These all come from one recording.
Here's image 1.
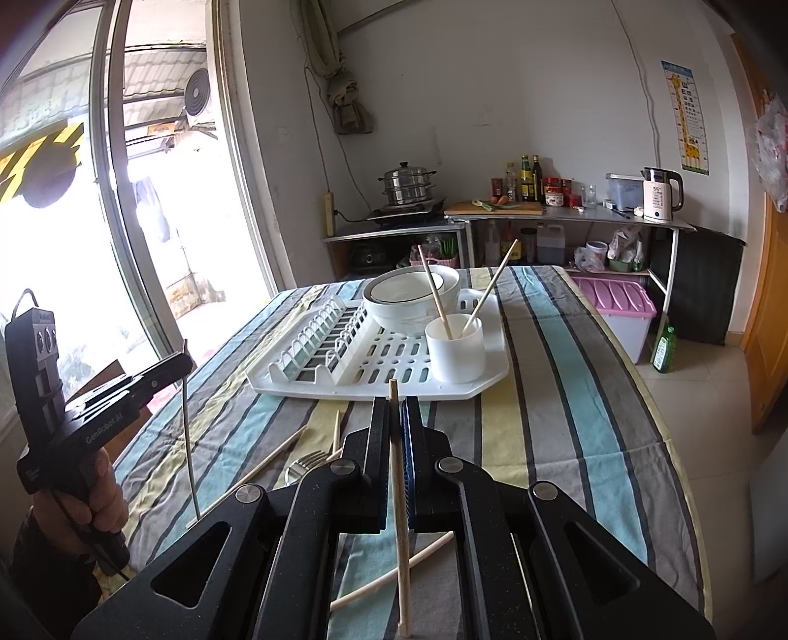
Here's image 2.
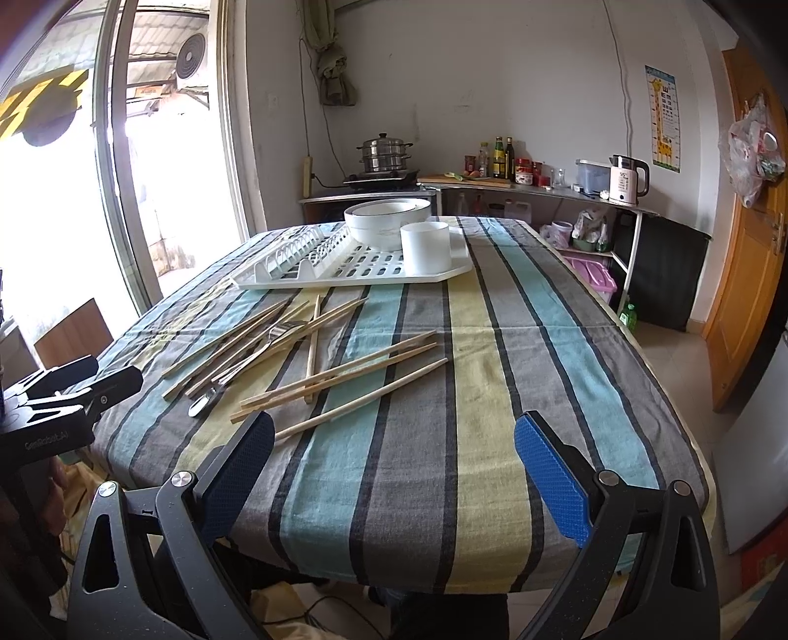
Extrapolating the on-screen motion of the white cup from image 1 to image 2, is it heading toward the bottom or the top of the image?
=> The top
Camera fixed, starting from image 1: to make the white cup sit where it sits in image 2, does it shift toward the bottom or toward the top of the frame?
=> Toward the top
